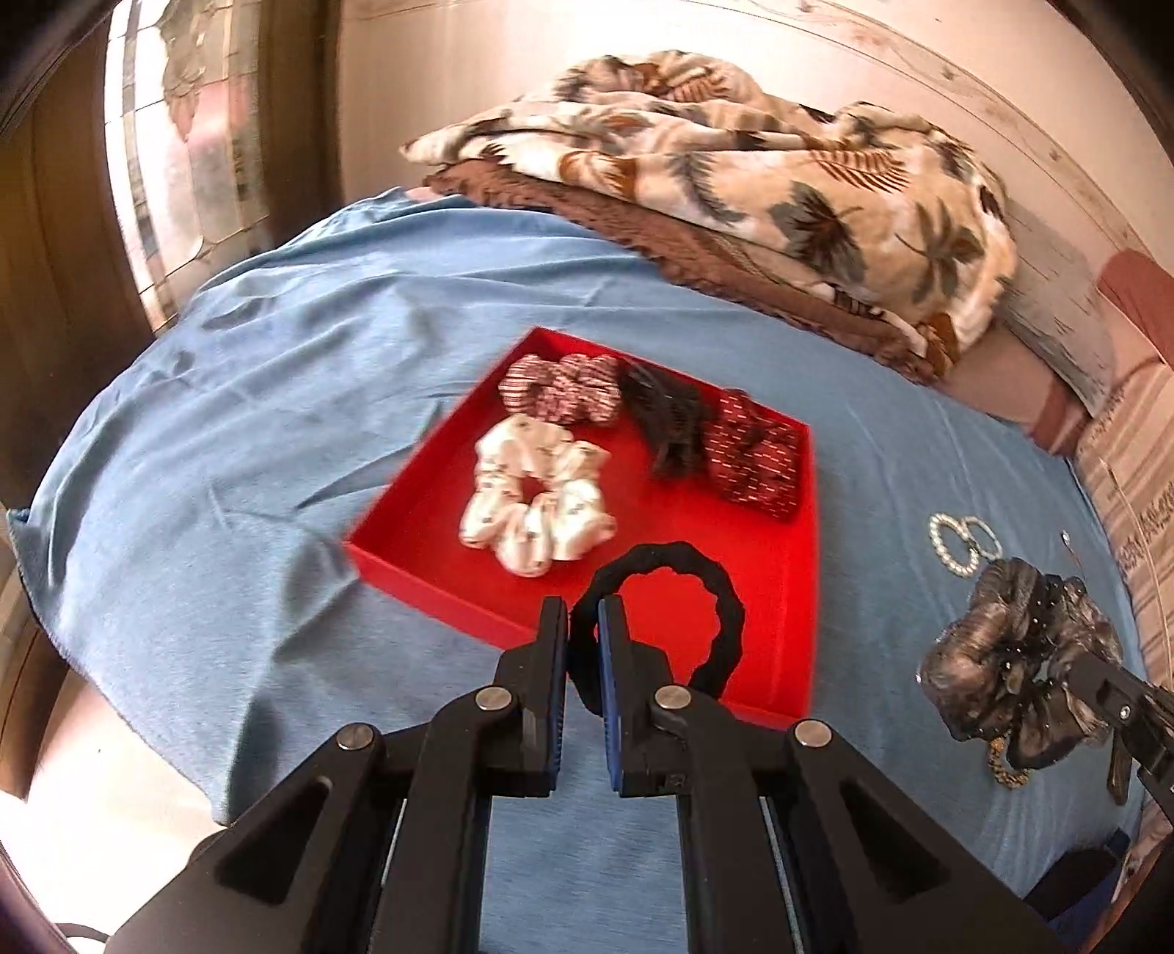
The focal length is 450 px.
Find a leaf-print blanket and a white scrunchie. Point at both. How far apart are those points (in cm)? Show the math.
Leaf-print blanket: pixel (866, 203), depth ~ 39.2 cm
White scrunchie: pixel (564, 521), depth ~ 22.8 cm
Difference across the image ~ 52.1 cm
Depth difference = 39.2 - 22.8 = 16.4 cm
Straight-line distance = sqrt(difference across the image**2 + depth difference**2) = sqrt(52.1**2 + 16.4**2) = 54.6 cm
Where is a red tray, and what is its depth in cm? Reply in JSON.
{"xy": [405, 548], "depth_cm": 23.2}
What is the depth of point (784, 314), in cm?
52.5
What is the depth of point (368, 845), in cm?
4.6
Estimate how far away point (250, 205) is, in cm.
62.4
